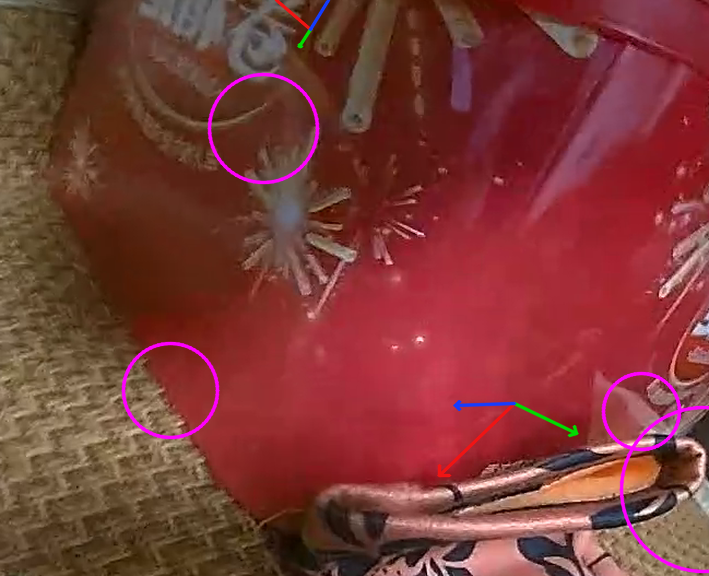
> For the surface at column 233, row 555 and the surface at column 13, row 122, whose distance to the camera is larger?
The surface at column 13, row 122
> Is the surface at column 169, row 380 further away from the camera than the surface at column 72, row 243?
No
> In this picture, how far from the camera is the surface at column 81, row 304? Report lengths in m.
About 0.233 m
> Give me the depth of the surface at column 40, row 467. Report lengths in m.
About 0.173 m
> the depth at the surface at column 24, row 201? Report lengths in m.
About 0.263 m
